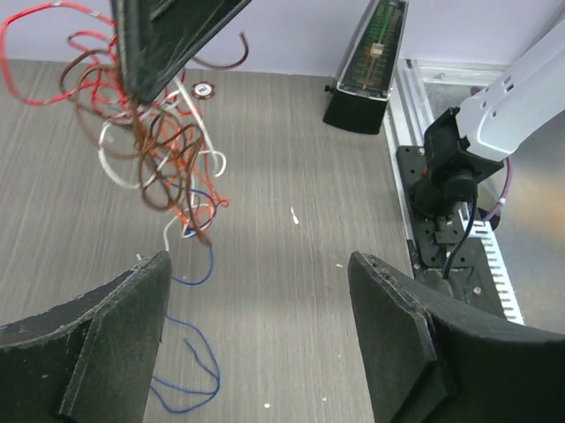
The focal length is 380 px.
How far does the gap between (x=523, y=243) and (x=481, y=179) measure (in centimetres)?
17.3

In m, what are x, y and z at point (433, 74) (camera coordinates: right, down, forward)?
(0.275, -0.249, 0.697)

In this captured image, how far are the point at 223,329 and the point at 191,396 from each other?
3.04 inches

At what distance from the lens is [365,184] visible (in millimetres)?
564

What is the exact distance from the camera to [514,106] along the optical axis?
36.7 cm

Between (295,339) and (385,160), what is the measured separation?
1.008 ft

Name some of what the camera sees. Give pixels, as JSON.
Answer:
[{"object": "loose blue strand", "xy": [194, 352]}]

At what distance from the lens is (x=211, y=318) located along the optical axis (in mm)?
443

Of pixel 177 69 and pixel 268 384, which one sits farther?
pixel 268 384

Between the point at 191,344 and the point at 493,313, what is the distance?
37.0 centimetres

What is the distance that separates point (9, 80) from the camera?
59.0cm

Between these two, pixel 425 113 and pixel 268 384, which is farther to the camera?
pixel 425 113

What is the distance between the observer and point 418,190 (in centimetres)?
52.8

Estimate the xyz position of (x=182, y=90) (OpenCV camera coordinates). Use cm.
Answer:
(-15.8, -19.1, 59.6)

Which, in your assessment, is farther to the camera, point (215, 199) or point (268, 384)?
point (215, 199)

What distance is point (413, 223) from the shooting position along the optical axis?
1.734 ft

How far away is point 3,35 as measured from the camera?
617 mm

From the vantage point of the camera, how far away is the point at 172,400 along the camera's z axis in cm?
39.6
